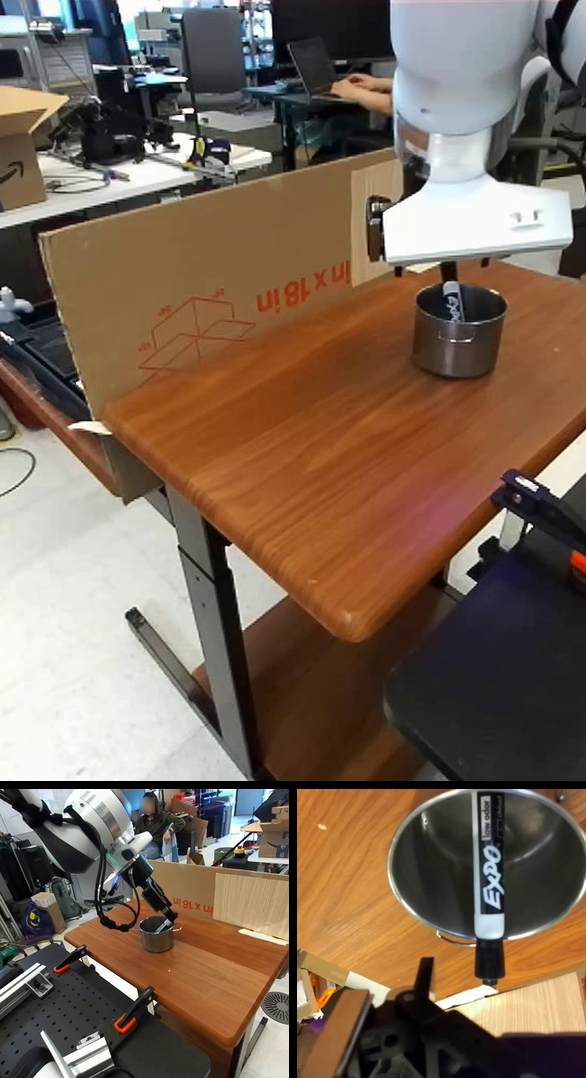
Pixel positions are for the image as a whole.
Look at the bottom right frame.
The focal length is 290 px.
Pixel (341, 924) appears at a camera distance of 32 centimetres.
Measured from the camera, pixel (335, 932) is 33 centimetres away.
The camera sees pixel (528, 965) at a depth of 32 centimetres.
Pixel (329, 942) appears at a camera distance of 35 centimetres.
